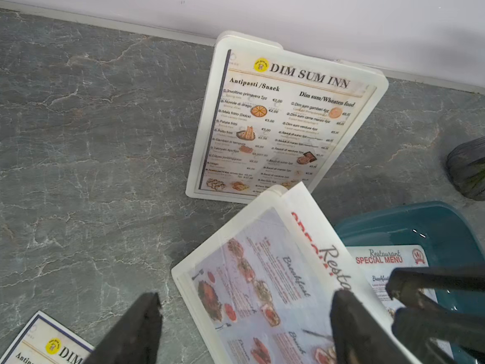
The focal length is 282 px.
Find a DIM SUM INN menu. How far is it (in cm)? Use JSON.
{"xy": [278, 118], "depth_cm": 29.5}
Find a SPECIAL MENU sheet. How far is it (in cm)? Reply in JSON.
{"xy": [317, 245], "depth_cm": 17.1}
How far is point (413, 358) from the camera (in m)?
0.14
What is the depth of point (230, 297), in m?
0.25
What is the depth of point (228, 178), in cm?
36.0
